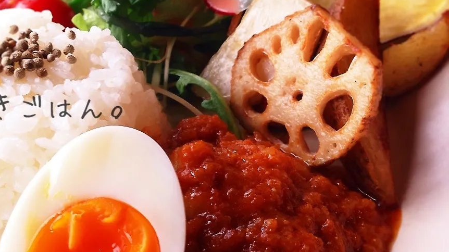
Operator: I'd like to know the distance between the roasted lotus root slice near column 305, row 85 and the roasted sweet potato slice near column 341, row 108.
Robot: 1.5 centimeters
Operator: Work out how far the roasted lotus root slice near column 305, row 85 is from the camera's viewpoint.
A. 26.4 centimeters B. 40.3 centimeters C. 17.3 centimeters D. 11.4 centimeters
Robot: A.
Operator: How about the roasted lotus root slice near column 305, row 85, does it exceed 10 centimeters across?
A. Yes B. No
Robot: B.
